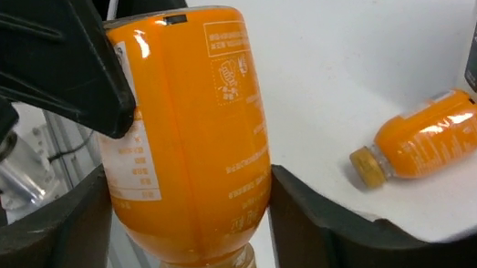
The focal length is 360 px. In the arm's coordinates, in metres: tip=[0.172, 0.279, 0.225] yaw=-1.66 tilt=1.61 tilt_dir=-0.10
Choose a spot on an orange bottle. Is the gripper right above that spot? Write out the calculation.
Orange bottle: pixel (191, 143)
Where the gripper would land: (191, 174)
Gap right in the picture ≈ 0.011 m
Gap up in the picture ≈ -0.014 m (measured parallel to the ground, though from here the point appears above the landing spot)
Picture right, in the arm's axes = (cos(yaw), sin(yaw)) = (cos(-1.66), sin(-1.66)) = (-0.089, -0.996)
Picture up, in the arm's axes = (-sin(yaw), cos(yaw)) = (0.996, -0.089)
Move = gap right × picture right + gap up × picture up = 0.011 × (-0.089, -0.996) + (-0.014) × (0.996, -0.089) = (-0.015, -0.010) m
New position = tip + move = (0.172, 0.279) + (-0.015, -0.010) = (0.157, 0.269) m
Length of the move = √((-0.015)² + (-0.010)²) = 0.018 m
Lined up (within 0.02 m)? 0.018 < 0.02, so yes
